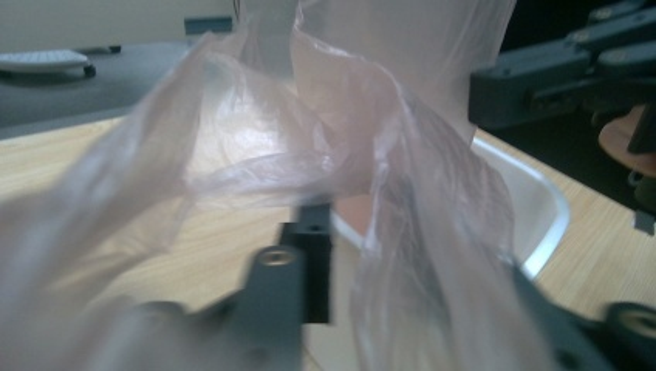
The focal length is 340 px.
Operator: How far away does the spot at pixel [239, 280] sit from the point where this was shot?
a: 7 cm
b: 11 cm
c: 29 cm
d: 18 cm
Robot: c
Operator: The spot at pixel [56, 22] is how far from the camera?
a: 114 cm
b: 166 cm
c: 78 cm
Robot: a
Operator: what depth is the spot at pixel [136, 42] at
a: 53 cm
b: 210 cm
c: 132 cm
d: 83 cm
Robot: c
Operator: Estimate how far from the lens the spot at pixel [109, 82] is.
a: 331 cm
b: 662 cm
c: 83 cm
d: 166 cm
Robot: d
Operator: How far is the spot at pixel [163, 47] from me, looking through this camera?
a: 119 cm
b: 209 cm
Robot: b
Operator: Distance of the spot at pixel [189, 237] from the lens?
a: 67 cm
b: 7 cm
c: 31 cm
d: 15 cm
Robot: c
Operator: i need the depth for the spot at pixel [557, 232]
a: 25 cm
b: 15 cm
Robot: b
